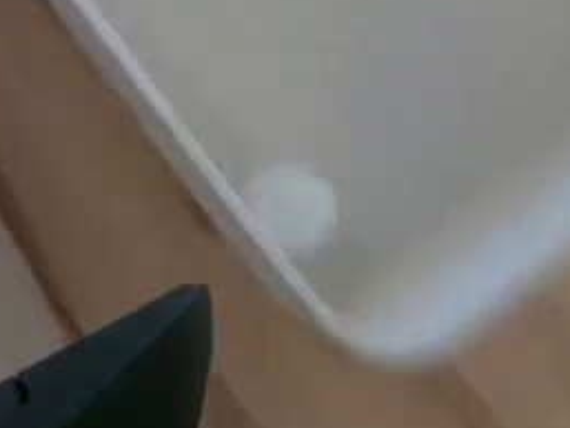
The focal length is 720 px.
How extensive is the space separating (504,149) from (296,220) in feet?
0.41

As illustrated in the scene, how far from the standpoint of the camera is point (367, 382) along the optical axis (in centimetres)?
37.6

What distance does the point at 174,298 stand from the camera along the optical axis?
10.4 centimetres

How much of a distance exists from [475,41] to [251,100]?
0.14m

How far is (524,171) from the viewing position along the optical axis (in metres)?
0.40

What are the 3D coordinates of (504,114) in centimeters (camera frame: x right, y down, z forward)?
(12.7, -5.8, 40.3)

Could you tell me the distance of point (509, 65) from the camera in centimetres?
40.9

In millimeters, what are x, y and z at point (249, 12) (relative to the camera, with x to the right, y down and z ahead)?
(-18, -111, 402)

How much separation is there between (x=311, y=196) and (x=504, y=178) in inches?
4.33

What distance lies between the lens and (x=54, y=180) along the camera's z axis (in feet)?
1.25

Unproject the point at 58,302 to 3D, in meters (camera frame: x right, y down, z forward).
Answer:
(-0.108, 0.043, 0.371)

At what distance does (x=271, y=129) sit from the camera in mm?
390

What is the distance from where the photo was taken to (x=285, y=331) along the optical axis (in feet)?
1.24

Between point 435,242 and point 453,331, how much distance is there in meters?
0.23

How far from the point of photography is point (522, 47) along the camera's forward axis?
0.41 meters

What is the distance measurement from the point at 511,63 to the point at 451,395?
193mm

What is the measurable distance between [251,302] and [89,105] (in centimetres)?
13.3

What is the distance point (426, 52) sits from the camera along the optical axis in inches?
16.02
